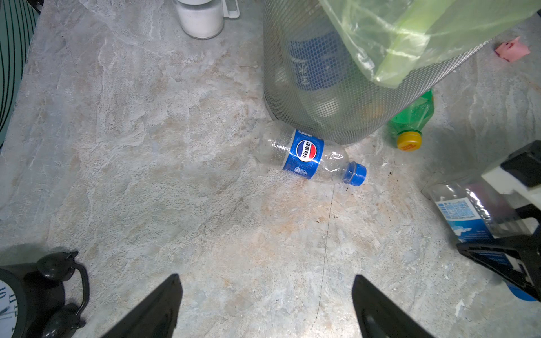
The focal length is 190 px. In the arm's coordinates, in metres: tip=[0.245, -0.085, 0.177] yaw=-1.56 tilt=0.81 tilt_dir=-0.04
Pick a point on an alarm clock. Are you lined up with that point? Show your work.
Alarm clock: pixel (53, 318)
Going straight down, the gripper lands at: (257, 260)
Error right in the image ~ -0.224 m
Error up in the image ~ -0.053 m
Image right, in the arm's axes = (cos(yaw), sin(yaw)) = (cos(-1.56), sin(-1.56)) = (0.011, -1.000)
Image up, in the arm's axes = (-sin(yaw), cos(yaw)) = (1.000, 0.011)
Move = error right * image right + error up * image up = -0.224 * (0.011, -1.000) + (-0.053) * (1.000, 0.011) = (-0.055, 0.223) m
Goal = tip + move = (0.245, -0.085) + (-0.055, 0.223) = (0.190, 0.138) m
Length of the move = sqrt((-0.055)**2 + 0.223**2) = 0.230 m
Lined up (within 0.02 m)? 0.230 >= 0.02, so no
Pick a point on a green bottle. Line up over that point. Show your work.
Green bottle: pixel (408, 122)
Going straight down, the gripper lands at: (257, 260)
Error right in the image ~ 0.232 m
Error up in the image ~ 0.183 m
Image right, in the arm's axes = (cos(yaw), sin(yaw)) = (cos(-1.56), sin(-1.56)) = (0.011, -1.000)
Image up, in the arm's axes = (-sin(yaw), cos(yaw)) = (1.000, 0.011)
Move = error right * image right + error up * image up = 0.232 * (0.011, -1.000) + 0.183 * (1.000, 0.011) = (0.186, -0.230) m
Goal = tip + move = (0.245, -0.085) + (0.186, -0.230) = (0.431, -0.315) m
Length of the move = sqrt(0.186**2 + (-0.230)**2) = 0.296 m
Lined up already (within 0.02 m)? 0.296 >= 0.02, so no
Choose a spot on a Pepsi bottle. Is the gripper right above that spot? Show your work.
Pepsi bottle: pixel (290, 150)
Going straight down, the gripper lands at: (257, 260)
Error right in the image ~ 0.040 m
Error up in the image ~ 0.126 m
Image right, in the arm's axes = (cos(yaw), sin(yaw)) = (cos(-1.56), sin(-1.56)) = (0.011, -1.000)
Image up, in the arm's axes = (-sin(yaw), cos(yaw)) = (1.000, 0.011)
Move = error right * image right + error up * image up = 0.040 * (0.011, -1.000) + 0.126 * (1.000, 0.011) = (0.126, -0.039) m
Goal = tip + move = (0.245, -0.085) + (0.126, -0.039) = (0.371, -0.124) m
Length of the move = sqrt(0.126**2 + (-0.039)**2) = 0.132 m
Lined up (within 0.02 m)? 0.132 >= 0.02, so no
